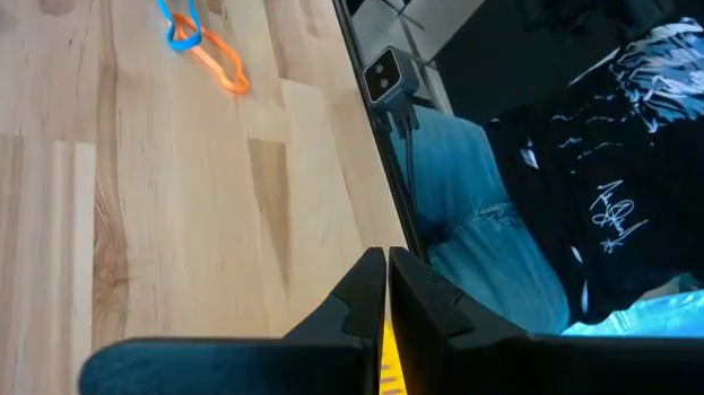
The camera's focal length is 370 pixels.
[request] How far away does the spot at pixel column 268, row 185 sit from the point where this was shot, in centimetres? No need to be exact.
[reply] 27 centimetres.
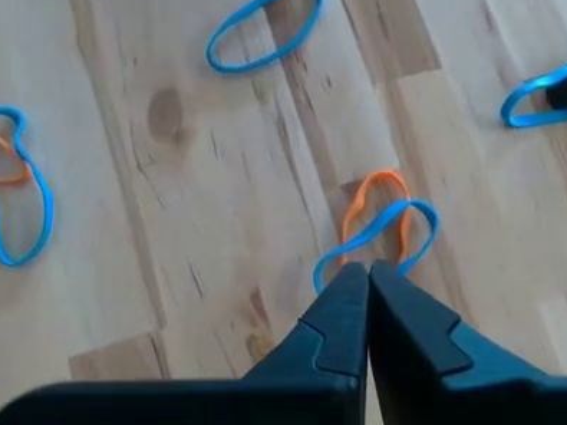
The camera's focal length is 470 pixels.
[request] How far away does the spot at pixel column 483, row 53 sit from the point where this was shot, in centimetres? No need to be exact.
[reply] 26 centimetres.
